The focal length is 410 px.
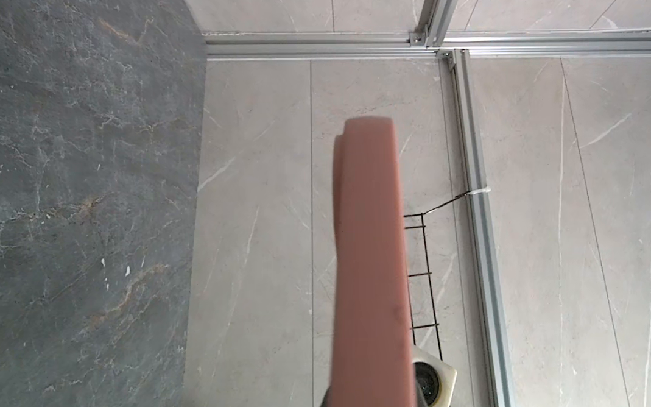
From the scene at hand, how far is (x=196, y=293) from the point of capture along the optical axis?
707mm

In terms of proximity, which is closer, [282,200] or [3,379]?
[3,379]

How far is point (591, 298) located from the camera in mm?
660

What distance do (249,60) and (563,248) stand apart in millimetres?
663

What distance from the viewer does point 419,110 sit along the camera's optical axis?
75.7 cm

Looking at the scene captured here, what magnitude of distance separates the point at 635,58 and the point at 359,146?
958 mm

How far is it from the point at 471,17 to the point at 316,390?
25.81 inches

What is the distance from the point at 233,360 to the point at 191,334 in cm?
7.7

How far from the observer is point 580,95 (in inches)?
29.23

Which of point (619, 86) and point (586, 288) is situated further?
point (619, 86)

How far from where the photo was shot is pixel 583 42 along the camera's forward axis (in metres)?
0.745

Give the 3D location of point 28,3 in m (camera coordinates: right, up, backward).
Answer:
(-0.221, 0.143, -0.330)

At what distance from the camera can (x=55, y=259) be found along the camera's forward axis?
1.184ft

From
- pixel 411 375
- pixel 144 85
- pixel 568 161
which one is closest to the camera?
pixel 411 375

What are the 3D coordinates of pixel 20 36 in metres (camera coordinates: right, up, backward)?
(-0.220, 0.115, -0.323)

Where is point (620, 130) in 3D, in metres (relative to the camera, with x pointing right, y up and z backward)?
(0.573, 0.133, -0.722)

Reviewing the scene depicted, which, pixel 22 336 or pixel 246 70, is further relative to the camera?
pixel 246 70

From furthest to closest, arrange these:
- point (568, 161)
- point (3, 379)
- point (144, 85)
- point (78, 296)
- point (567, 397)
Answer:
1. point (568, 161)
2. point (567, 397)
3. point (144, 85)
4. point (78, 296)
5. point (3, 379)

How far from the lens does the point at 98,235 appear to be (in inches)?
16.50

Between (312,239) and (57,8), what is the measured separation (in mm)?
459

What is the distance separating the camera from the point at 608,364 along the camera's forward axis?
63.6 cm

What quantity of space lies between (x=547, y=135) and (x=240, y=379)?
0.670 meters

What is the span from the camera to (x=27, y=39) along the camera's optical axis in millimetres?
329
